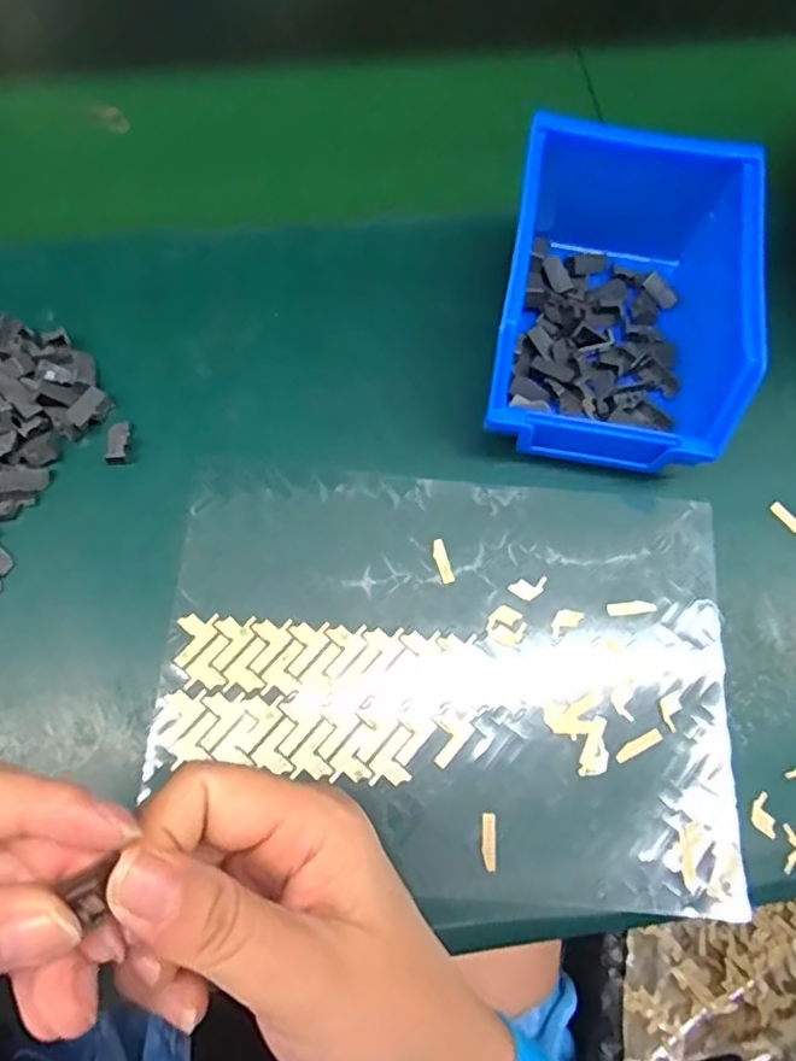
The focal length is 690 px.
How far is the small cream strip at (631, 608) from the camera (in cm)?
31.9
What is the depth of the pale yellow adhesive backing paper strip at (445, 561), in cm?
32.3
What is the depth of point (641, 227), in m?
0.29
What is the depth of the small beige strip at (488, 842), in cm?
28.5
